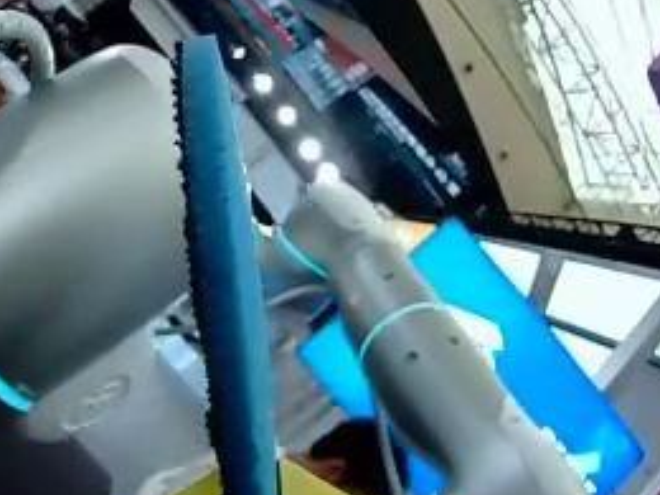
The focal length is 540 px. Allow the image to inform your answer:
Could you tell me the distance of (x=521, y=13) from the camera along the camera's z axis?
5573mm

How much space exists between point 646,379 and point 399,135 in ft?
16.766

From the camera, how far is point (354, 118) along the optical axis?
7022mm

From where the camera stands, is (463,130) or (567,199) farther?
(463,130)

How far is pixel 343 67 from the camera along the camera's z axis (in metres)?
6.822

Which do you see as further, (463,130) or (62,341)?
(463,130)

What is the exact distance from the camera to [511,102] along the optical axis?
20.474ft

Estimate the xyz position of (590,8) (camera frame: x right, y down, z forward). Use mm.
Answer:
(2761, -2446, 4725)

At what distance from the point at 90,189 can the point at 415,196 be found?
7.214 m

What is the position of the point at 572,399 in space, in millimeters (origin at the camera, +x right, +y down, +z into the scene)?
(760, 461, 1500)

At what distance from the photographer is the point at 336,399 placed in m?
1.524

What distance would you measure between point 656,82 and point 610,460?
133.1cm

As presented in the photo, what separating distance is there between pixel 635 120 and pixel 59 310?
19.135ft

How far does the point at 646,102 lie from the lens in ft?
15.053

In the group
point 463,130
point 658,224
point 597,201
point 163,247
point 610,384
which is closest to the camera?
point 163,247

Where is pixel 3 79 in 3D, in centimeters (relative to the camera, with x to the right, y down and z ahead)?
(-118.6, -63.3, 165.1)

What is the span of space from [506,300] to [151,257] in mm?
1550

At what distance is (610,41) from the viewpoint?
4705 mm

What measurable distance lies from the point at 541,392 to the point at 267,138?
6124mm

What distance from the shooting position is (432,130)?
23.200ft

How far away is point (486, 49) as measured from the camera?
19.750 ft

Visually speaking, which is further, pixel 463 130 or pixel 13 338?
pixel 463 130

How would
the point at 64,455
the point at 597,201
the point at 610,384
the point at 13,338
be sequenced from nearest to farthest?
the point at 13,338
the point at 64,455
the point at 610,384
the point at 597,201
